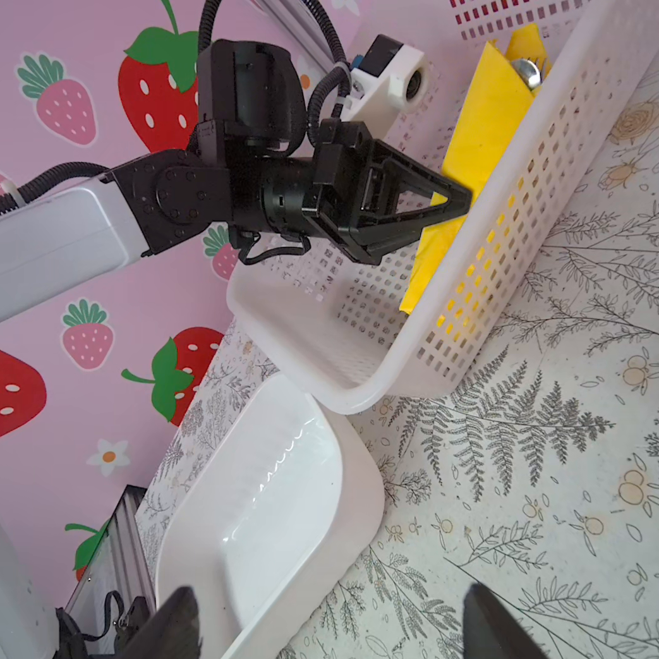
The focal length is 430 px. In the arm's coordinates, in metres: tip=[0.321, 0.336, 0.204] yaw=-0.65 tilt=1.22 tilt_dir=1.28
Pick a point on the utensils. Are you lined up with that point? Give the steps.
Utensils: at (527, 67)
Spot straight below the gripper: (595, 650)
Gap right in the image: about 0.087 m (measured parallel to the ground, though from here the point appears left of the landing spot)
Gap up in the image: about 0.304 m
Image right, in the arm's axes = (cos(yaw), sin(yaw)) = (cos(-0.65), sin(-0.65)) = (0.796, -0.605)
Image up, in the arm's axes = (-sin(yaw), cos(yaw)) = (0.605, 0.796)
Move = gap right * image right + gap up * image up = 0.087 * (0.796, -0.605) + 0.304 * (0.605, 0.796) = (0.253, 0.189) m
Goal = tip + move = (0.321, 0.336) + (0.253, 0.189) = (0.574, 0.525) m
Distance to move = sqrt(0.253^2 + 0.189^2) = 0.316 m
Lined up (within 0.02 m)? 0.316 >= 0.02, so no
